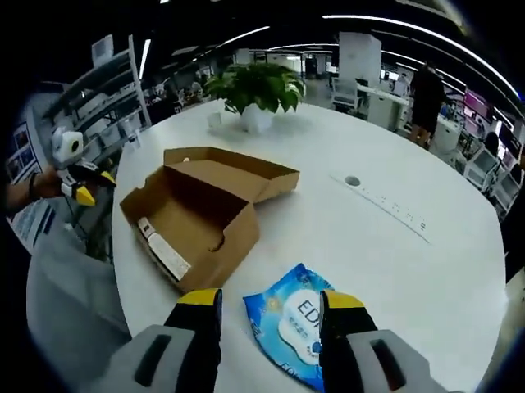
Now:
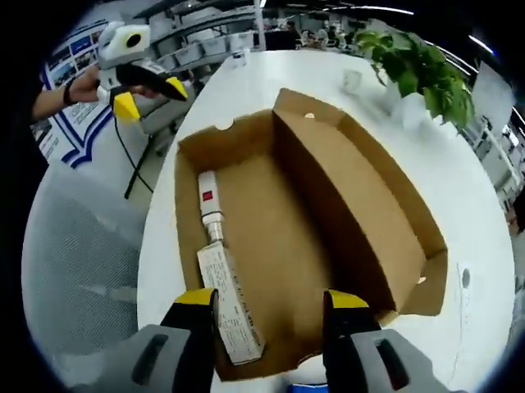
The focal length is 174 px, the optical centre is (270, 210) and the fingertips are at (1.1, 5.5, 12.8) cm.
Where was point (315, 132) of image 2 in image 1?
[193, 167]
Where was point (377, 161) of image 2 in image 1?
[237, 163]
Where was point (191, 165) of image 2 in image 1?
[130, 219]
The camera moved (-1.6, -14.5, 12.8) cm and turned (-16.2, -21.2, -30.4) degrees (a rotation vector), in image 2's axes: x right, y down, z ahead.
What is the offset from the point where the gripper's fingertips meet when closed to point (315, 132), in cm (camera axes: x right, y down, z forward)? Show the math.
Same point in image 1: (193, 167)
Lens distortion: too large to triangulate
Depth ≈ 23.0 cm
Right of the camera ≈ 6.6 cm
Down from the camera ≈ -11.5 cm
From the fingertips = (right, down, depth) - fingertips = (6.6, -11.5, 23.0) - (1.1, 5.5, 12.8) = (5.5, -17.0, 10.2) cm
Is that point where the fingertips would close? no
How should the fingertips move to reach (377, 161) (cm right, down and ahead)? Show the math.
Same point in image 1: (237, 163)
Lens distortion: too large to triangulate
Depth ≈ 24.5 cm
Right of the camera ≈ 18.1 cm
Down from the camera ≈ -8.2 cm
From the fingertips = (right, down, depth) - fingertips = (18.1, -8.2, 24.5) - (1.1, 5.5, 12.8) = (17.0, -13.7, 11.7) cm
Is that point where the fingertips would close? no
